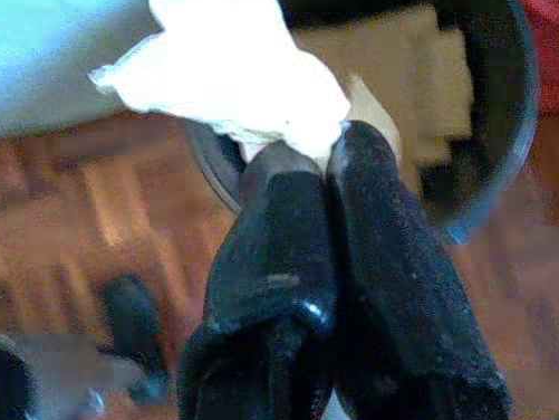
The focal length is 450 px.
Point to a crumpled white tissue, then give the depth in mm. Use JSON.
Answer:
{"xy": [233, 63], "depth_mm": 85}

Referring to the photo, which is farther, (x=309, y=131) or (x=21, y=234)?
(x=21, y=234)

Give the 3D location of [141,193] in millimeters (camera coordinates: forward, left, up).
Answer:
(681, 203, 23)

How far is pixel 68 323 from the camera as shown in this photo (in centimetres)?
70.5

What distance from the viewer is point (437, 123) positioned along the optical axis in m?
0.41

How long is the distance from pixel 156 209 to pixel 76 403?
29.9cm

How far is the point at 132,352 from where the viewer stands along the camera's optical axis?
65.7 centimetres

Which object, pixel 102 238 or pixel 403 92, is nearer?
pixel 403 92

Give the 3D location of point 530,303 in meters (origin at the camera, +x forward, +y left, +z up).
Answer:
(0.634, -0.367, -0.137)

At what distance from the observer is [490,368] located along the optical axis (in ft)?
0.19

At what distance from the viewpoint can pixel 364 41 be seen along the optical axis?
45.7 centimetres

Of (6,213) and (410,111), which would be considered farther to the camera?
(6,213)

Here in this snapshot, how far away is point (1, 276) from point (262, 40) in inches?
30.42

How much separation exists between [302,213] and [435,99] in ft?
1.29

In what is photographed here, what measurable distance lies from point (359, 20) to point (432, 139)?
15.1 cm

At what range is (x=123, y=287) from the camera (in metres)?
0.68

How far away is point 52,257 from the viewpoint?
0.71 meters

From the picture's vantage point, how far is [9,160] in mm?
710

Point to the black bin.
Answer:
(488, 86)
